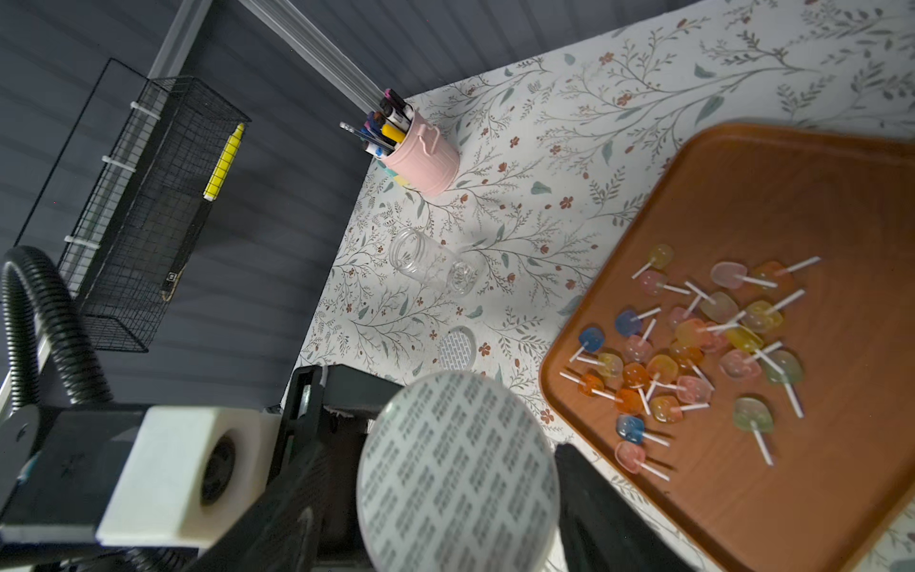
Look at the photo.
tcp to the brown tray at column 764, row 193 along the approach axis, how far around 21.7 cm
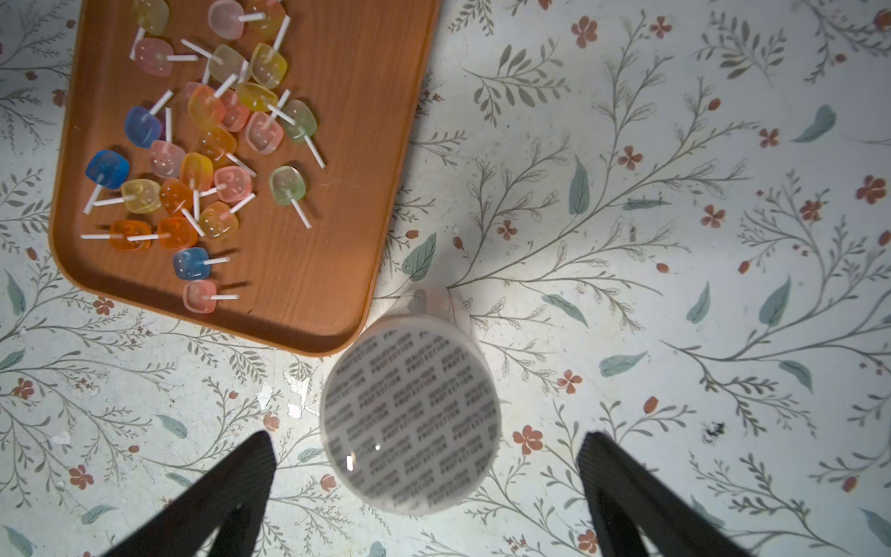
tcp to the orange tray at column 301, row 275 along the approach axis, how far around 12.6 cm
